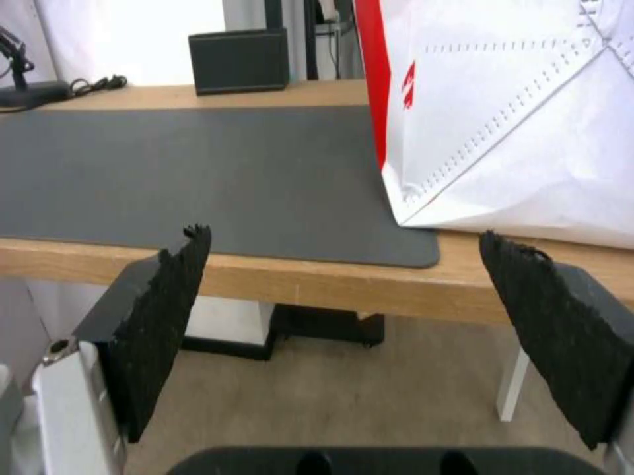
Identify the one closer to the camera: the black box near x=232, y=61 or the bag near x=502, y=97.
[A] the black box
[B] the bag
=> B
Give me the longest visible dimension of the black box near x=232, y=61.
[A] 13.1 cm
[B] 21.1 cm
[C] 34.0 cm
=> B
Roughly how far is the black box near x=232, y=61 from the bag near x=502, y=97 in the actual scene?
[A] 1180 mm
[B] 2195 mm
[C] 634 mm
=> C
